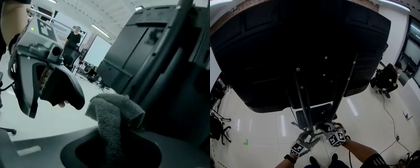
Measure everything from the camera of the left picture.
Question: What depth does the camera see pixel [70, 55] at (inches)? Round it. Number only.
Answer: 90

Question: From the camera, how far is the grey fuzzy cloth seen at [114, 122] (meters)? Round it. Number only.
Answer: 0.09

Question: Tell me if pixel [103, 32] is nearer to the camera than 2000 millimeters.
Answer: No.

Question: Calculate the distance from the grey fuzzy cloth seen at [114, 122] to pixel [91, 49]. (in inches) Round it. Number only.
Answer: 101

